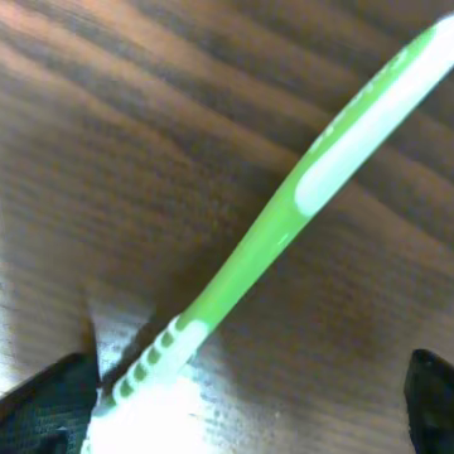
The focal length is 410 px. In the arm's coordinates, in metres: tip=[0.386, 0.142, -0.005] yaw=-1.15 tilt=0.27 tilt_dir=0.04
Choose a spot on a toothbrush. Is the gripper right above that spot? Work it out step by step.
Toothbrush: pixel (390, 96)
Where the gripper would land: (234, 361)
Gap right in the image ≈ 0.029 m
Gap up in the image ≈ 0.062 m
Image right, in the arm's axes = (cos(yaw), sin(yaw)) = (cos(-1.15), sin(-1.15)) = (0.408, -0.913)
Image up, in the arm's axes = (-sin(yaw), cos(yaw)) = (0.913, 0.408)
Move = gap right · image right + gap up · image up = 0.029 · (0.408, -0.913) + 0.062 · (0.913, 0.408) = (0.068, -0.001) m
Goal = tip + move = (0.386, 0.142) + (0.068, -0.001) = (0.454, 0.141) m
Distance to move = √(0.068² + (-0.001)²) = 0.068 m
Lined up (within 0.02 m)? 0.068 ≥ 0.02, so no
